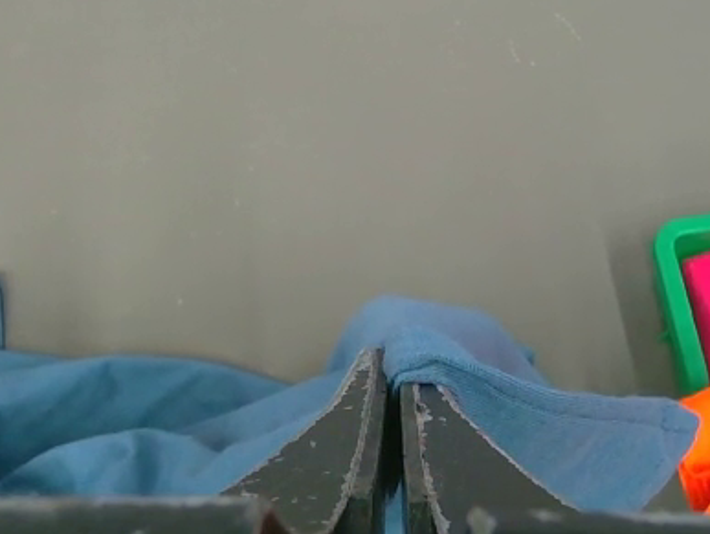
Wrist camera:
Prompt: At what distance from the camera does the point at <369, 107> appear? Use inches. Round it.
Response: Around 21 inches.

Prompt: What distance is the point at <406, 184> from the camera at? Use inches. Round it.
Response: I'd say 20 inches.

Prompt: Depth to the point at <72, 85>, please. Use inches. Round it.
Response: Approximately 23 inches.

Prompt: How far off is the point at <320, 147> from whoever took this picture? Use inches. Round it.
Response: Maybe 21 inches.

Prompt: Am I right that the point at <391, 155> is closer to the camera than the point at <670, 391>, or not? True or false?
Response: False

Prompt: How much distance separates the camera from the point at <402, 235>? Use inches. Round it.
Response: Maybe 20 inches.

